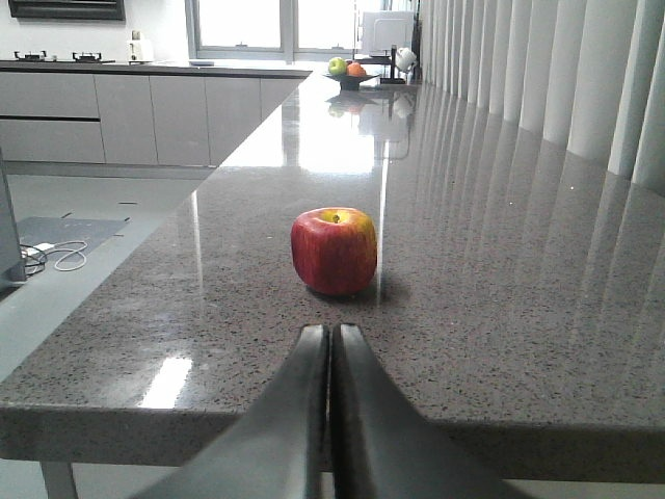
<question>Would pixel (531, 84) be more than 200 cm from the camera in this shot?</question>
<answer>no</answer>
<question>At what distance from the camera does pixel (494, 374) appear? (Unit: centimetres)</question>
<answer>Looks like 32.3 cm.</answer>
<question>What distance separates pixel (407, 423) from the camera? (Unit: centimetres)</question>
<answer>Its depth is about 7.9 cm.</answer>
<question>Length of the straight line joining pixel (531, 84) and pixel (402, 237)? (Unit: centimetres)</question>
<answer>I get 88.1 cm.</answer>
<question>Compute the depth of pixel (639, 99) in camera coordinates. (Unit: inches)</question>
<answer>Around 30.4 in.</answer>
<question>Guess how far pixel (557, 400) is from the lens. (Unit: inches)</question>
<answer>11.8 in or so.</answer>
